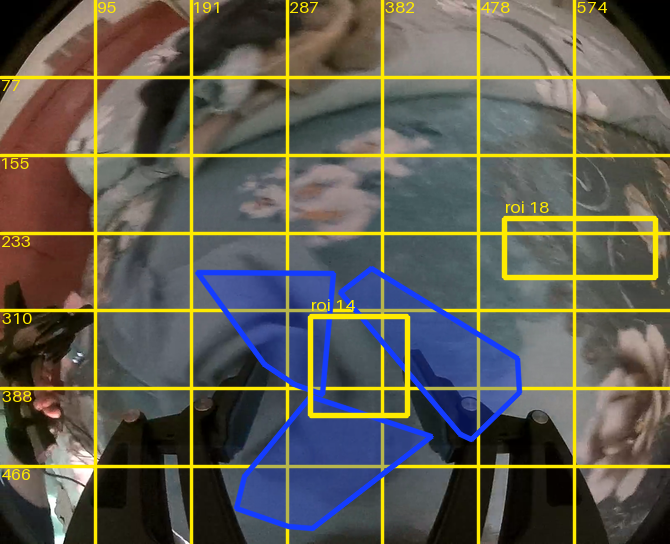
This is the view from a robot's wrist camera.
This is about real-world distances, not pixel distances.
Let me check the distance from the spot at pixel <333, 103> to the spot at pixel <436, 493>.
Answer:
0.407 meters
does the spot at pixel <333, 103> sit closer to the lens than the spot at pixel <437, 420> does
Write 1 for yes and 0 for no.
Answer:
0
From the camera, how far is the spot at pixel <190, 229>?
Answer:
0.320 meters
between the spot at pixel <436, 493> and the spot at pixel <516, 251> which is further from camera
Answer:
The spot at pixel <516, 251>
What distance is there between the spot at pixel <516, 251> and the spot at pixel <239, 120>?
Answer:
0.371 meters
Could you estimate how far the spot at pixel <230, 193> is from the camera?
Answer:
0.308 meters
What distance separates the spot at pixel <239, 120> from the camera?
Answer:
0.293 meters
